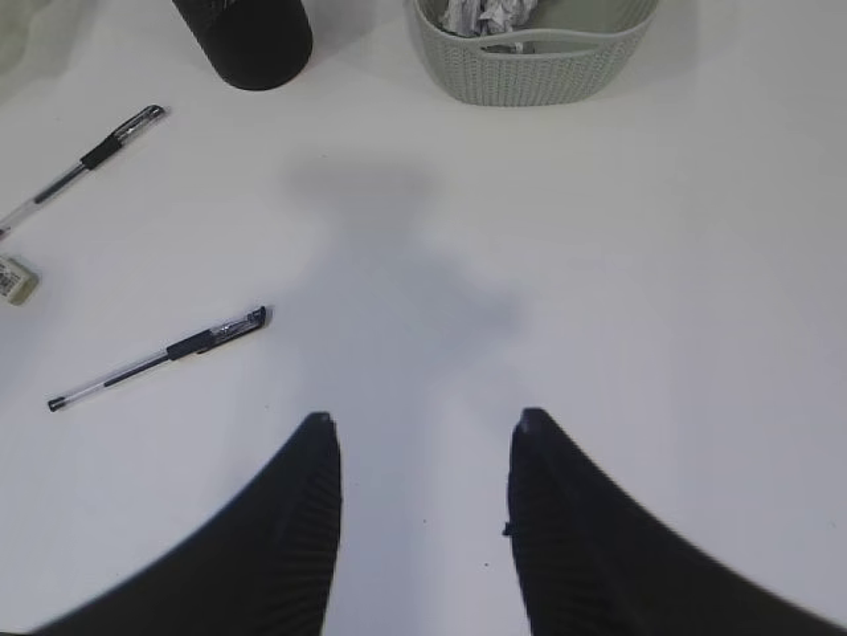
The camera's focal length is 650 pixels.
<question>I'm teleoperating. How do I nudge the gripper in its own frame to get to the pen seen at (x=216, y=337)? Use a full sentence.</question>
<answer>The fingertips will meet the pen seen at (x=216, y=337) after a gripper-frame move of 12.8 cm to the left, 13.0 cm down and 28.2 cm forward.</answer>
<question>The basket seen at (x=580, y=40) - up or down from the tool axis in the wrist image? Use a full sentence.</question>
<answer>To face the basket seen at (x=580, y=40) head-on, the arm should shift in its camera frame up.</answer>
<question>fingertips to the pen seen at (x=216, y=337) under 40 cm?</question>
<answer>Yes.</answer>
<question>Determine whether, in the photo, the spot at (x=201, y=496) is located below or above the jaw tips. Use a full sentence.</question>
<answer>The spot at (x=201, y=496) appears below the jaw tips in the photo.</answer>
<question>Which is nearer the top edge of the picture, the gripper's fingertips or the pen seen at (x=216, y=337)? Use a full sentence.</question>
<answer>The pen seen at (x=216, y=337) is nearer the top of the picture than the gripper's fingertips.</answer>
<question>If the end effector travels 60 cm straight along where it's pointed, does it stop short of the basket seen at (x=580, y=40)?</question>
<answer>No.</answer>
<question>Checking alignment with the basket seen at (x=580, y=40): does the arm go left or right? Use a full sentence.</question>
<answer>Aligning the TCP with the basket seen at (x=580, y=40) requires a shift to the right.</answer>
